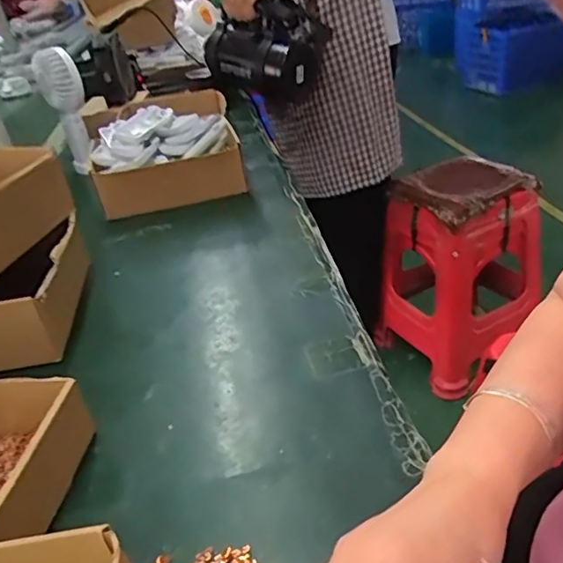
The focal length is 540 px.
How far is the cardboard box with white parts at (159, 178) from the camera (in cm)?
78.8
